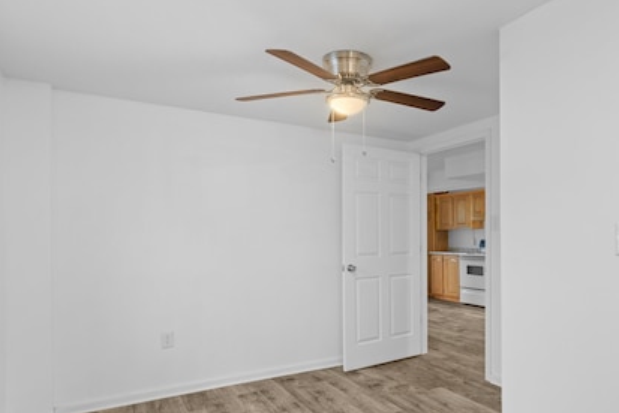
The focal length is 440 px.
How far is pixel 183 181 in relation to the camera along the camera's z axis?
377 centimetres

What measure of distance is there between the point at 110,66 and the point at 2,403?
7.21 ft

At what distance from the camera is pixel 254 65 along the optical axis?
9.25 ft

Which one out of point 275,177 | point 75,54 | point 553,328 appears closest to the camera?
point 553,328

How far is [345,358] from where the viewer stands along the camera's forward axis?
4022mm

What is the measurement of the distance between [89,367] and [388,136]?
3.32m

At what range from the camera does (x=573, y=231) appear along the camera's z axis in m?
1.73

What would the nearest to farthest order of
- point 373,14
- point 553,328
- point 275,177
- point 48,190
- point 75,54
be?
point 553,328 < point 373,14 < point 75,54 < point 48,190 < point 275,177

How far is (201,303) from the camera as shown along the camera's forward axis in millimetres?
3764

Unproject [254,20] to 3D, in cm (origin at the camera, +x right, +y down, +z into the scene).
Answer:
(-25, -88, 226)

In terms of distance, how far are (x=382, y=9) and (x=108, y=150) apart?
2388 mm

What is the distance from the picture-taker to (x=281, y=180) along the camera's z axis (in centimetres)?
414

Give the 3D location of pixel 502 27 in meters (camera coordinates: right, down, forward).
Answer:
(0.96, -0.88, 2.15)

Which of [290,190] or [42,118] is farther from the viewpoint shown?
[290,190]

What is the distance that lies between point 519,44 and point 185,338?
3.16 metres

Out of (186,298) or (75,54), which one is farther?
(186,298)

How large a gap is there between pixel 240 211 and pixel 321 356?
157 cm

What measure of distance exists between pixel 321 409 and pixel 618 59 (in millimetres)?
2783

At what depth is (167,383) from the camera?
142 inches

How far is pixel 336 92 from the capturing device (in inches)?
99.1

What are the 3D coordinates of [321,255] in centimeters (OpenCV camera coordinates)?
(13, 48, 428)

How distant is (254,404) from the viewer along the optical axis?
130 inches

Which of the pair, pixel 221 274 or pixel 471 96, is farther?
pixel 221 274
